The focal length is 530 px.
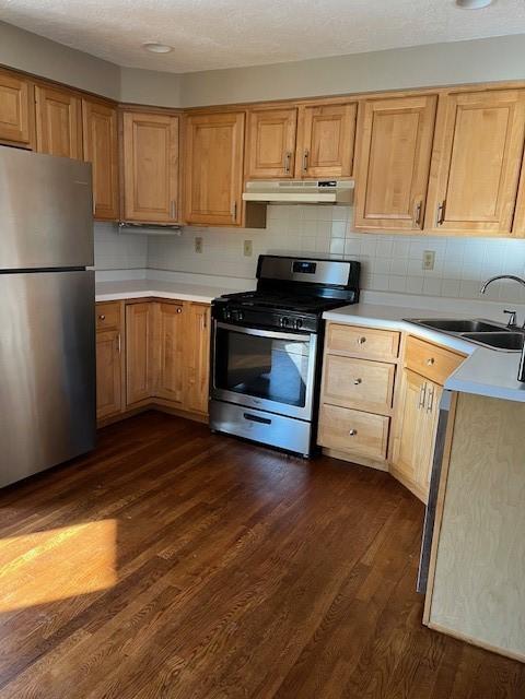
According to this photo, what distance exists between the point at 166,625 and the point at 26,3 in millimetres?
2790

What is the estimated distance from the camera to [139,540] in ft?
7.54

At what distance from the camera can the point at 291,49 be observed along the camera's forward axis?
303 centimetres

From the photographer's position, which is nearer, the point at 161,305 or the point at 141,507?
the point at 141,507

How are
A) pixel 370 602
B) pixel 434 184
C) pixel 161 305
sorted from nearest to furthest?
pixel 370 602 < pixel 434 184 < pixel 161 305

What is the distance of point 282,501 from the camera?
2.69 m

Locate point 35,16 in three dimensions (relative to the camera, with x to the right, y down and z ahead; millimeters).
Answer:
(-1147, -1683, 2678)

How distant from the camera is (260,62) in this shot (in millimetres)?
3281

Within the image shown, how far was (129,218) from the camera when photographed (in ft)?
12.2

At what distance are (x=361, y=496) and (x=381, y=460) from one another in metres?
0.36

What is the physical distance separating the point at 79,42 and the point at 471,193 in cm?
238

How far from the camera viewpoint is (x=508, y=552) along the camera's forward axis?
1.72m

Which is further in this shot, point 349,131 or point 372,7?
point 349,131

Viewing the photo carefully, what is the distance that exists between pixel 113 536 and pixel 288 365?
140 centimetres

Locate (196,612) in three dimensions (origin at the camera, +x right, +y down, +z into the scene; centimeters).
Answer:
(-24, 93, 188)

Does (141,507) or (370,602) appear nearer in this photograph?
(370,602)

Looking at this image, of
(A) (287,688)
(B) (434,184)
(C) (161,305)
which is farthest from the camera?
(C) (161,305)

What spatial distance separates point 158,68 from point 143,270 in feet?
4.88

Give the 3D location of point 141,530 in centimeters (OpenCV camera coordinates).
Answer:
(-54, 81, 237)

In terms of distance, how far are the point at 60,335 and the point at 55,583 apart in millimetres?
1253

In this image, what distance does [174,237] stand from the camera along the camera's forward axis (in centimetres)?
419

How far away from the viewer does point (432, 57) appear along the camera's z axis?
9.28ft

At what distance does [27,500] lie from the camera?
2.59 meters
